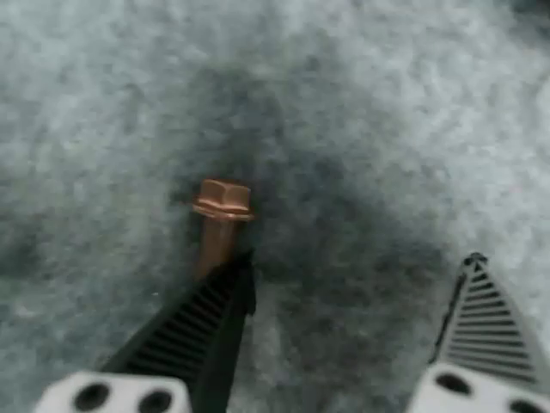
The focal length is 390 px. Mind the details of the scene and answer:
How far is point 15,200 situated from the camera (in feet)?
0.41

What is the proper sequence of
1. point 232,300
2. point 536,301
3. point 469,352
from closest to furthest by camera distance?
point 469,352 → point 232,300 → point 536,301

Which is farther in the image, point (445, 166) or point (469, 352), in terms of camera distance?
point (445, 166)

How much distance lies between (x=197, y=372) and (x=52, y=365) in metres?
0.08

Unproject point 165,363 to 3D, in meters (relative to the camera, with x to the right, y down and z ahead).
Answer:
(-0.024, 0.034, 0.085)

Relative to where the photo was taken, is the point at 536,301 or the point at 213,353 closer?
the point at 213,353

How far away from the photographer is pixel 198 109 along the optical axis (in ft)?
0.40

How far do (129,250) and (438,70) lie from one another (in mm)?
114

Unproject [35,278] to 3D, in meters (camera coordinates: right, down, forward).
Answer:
(-0.079, 0.023, 0.128)

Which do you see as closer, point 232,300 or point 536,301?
point 232,300

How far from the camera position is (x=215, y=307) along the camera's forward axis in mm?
103

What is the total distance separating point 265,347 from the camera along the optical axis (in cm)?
13.0

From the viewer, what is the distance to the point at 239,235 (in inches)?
4.97

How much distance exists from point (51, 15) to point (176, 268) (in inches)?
3.45

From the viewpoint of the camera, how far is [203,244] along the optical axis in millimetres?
123

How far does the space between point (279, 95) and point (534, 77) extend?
81 mm

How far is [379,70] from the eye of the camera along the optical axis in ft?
0.40

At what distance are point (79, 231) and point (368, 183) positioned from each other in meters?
0.10

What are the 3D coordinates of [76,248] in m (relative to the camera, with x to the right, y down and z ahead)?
(-0.065, 0.014, 0.127)

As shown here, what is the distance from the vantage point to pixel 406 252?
127 mm

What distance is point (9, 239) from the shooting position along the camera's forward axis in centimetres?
12.7

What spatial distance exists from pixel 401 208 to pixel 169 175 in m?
0.08

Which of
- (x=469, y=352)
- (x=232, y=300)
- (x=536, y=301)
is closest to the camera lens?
(x=469, y=352)
